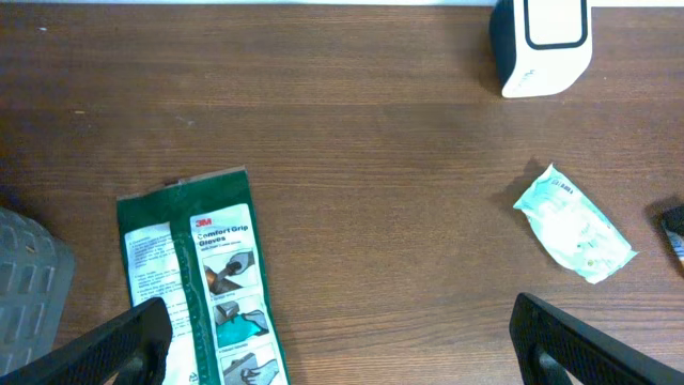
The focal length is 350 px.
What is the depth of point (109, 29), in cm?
42.9
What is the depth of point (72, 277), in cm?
34.9
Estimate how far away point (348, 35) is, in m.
0.446
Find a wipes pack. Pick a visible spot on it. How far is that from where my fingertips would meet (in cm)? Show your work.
Where the fingertips would meet: pixel (339, 315), depth ~ 9.5 cm
Wipes pack: pixel (583, 241), depth ~ 36.9 cm
Ahead = object depth - fingertip depth = 36.9 - 9.5 = 27.4 cm
Right of the fingertips ~ 25.9 cm
Down from the fingertips ~ 1.8 cm
Distance = sqrt(ahead**2 + right**2 + down**2) = sqrt(27.4**2 + 25.9**2 + 1.8**2) = 37.7 cm
